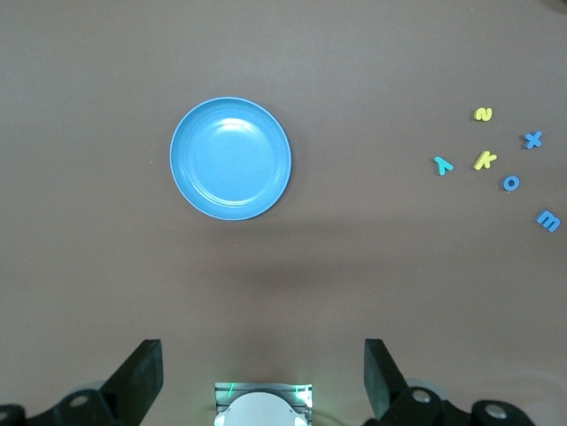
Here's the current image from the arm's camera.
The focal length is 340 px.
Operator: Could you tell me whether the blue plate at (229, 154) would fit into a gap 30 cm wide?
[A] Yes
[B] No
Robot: A
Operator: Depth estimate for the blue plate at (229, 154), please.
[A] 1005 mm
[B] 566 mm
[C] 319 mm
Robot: B
